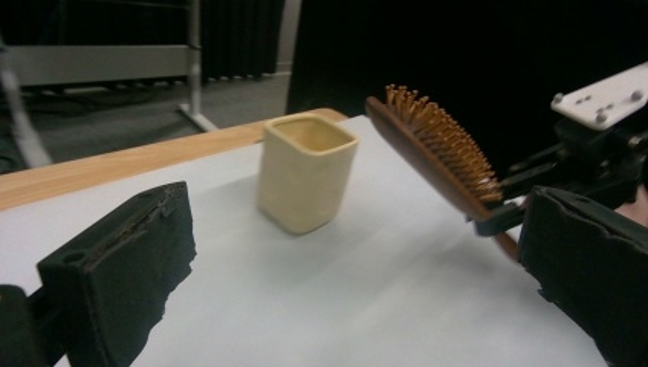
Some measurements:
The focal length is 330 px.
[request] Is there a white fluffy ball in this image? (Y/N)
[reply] N
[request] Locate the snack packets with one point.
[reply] I can't find the snack packets in this picture.
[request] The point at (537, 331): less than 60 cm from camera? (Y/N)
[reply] Y
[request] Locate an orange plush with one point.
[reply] I'd need a view that shows the orange plush, and this one doesn't.
